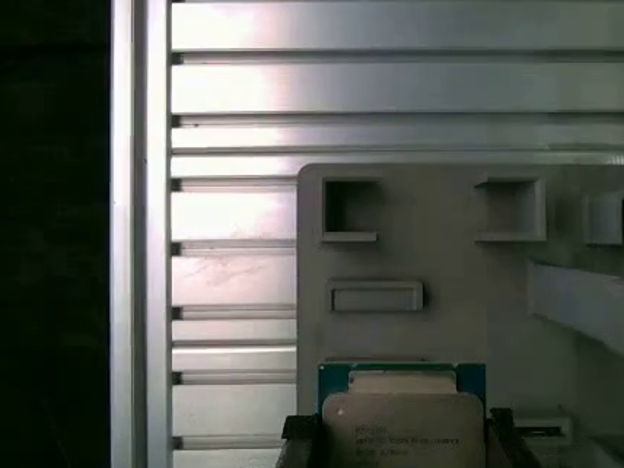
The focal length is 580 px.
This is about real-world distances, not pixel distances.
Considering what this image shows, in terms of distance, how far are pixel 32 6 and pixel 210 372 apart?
1.148m

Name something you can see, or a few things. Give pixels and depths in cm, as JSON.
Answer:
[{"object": "cpu", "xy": [400, 459], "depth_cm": 15.1}, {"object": "slatted metal table", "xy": [414, 2], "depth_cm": 35.8}, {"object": "grey moulded fixture", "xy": [487, 279], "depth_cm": 34.8}]

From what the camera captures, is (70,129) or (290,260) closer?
(290,260)

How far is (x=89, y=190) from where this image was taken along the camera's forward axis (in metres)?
1.235

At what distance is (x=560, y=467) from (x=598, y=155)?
0.195 metres

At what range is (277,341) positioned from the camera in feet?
1.199

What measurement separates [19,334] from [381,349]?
3.661 ft

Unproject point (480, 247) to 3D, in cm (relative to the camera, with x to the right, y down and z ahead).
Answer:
(10.4, 0.8, 34.9)

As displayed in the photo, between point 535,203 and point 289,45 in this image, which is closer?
point 535,203

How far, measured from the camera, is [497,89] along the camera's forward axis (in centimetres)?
35.4

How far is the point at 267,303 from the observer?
1.202ft

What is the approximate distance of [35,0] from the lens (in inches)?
48.45

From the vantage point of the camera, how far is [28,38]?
123.3 centimetres

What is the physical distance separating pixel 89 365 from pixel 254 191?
101.4 cm

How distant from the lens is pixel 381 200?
1.159 feet

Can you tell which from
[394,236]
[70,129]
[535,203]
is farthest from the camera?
[70,129]

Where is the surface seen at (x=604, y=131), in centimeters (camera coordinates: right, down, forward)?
(18.6, -6.5, 35.0)

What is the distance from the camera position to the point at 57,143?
1.238 m
